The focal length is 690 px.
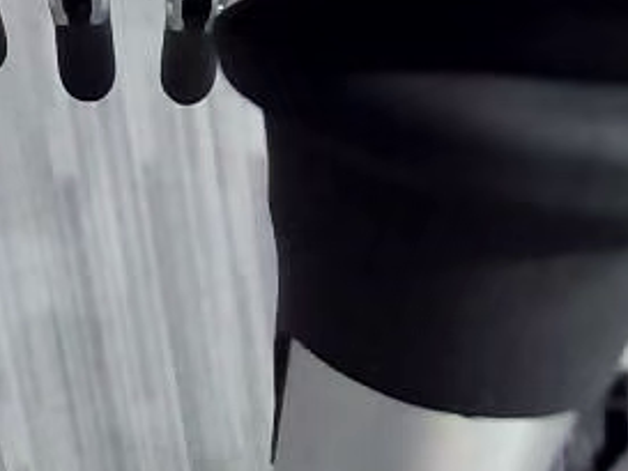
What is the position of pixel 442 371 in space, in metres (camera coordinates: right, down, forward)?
(0.012, 0.013, 0.072)

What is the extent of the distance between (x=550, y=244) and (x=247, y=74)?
32mm

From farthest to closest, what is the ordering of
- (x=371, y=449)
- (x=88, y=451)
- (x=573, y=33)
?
1. (x=88, y=451)
2. (x=371, y=449)
3. (x=573, y=33)

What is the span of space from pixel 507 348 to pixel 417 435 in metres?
0.014

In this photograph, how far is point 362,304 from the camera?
0.071 metres

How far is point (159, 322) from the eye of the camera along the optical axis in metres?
0.812

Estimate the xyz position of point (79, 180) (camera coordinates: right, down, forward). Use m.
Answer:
(-0.250, -0.059, 0.712)

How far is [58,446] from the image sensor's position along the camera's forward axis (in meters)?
0.729

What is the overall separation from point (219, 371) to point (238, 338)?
4.7 centimetres

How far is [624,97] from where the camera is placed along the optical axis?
58mm

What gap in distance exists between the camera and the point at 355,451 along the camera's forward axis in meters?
0.079

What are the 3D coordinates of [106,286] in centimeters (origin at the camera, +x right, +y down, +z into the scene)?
(-23.0, 5.6, 75.3)

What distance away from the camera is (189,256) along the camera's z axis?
83.4 centimetres

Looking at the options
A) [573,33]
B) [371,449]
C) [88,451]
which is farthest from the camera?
[88,451]

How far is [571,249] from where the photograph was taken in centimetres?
6.5

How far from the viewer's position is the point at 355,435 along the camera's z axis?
78 mm

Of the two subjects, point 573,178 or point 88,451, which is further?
point 88,451

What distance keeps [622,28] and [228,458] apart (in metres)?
0.934

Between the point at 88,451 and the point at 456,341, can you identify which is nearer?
the point at 456,341

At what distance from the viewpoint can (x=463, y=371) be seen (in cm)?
7.2

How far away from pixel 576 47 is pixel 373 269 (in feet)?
0.086

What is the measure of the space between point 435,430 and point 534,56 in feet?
0.129

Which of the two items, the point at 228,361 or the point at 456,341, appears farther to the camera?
the point at 228,361
